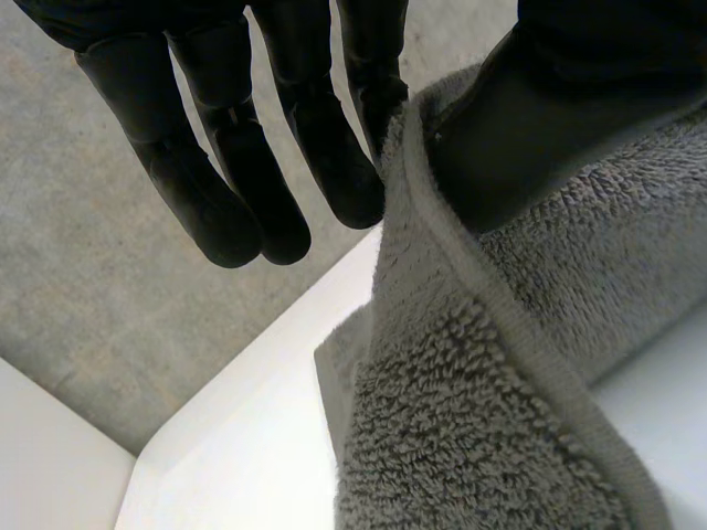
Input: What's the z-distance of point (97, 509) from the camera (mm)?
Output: 473 mm.
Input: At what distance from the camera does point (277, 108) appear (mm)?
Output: 590 mm.
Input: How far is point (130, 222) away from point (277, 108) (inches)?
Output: 9.7 in.
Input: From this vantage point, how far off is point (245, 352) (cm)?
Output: 61.2 cm.
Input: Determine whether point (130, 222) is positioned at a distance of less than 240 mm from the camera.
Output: No.
